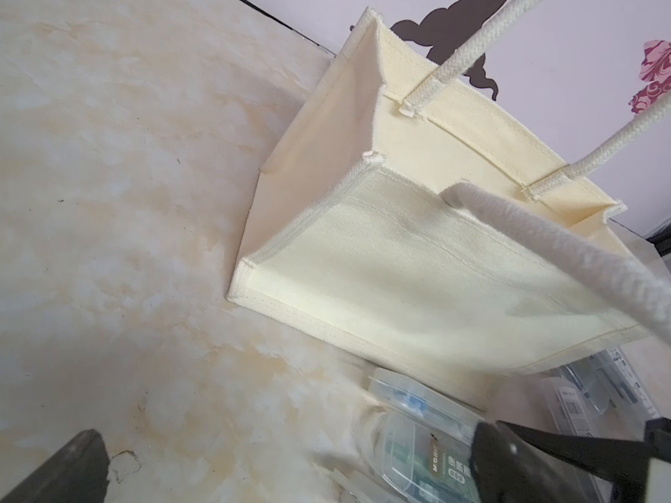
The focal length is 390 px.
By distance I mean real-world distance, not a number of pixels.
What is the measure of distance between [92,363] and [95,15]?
28.9 centimetres

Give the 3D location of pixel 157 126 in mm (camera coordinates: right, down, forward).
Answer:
(-144, -94, 292)

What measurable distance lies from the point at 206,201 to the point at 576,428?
14.18 inches

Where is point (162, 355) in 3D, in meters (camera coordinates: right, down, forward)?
(-0.101, 0.057, 0.217)

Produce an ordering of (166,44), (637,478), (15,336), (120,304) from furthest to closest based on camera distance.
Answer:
(166,44) → (637,478) → (120,304) → (15,336)

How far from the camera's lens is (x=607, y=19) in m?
0.56

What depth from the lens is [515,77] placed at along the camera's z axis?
61.0cm

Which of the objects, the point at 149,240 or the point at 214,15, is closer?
the point at 149,240

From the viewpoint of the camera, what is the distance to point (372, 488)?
9.85 inches

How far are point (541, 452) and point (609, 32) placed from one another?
558 mm

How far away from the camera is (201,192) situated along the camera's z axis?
0.28 m

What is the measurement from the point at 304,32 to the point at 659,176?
0.68 meters

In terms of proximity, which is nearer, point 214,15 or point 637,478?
point 637,478

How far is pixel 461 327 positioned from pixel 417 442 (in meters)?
0.08

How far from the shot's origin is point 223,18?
414mm

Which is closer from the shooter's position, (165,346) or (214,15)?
(165,346)

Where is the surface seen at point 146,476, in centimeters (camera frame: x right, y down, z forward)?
(-9.5, 10.5, 18.7)

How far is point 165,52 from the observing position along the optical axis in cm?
33.7

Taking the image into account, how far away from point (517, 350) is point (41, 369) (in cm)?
29.8

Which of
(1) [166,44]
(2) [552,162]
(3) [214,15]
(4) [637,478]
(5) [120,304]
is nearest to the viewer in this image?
(5) [120,304]

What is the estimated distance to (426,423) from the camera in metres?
0.28

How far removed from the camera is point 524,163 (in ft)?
0.95

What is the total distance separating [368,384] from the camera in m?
0.29
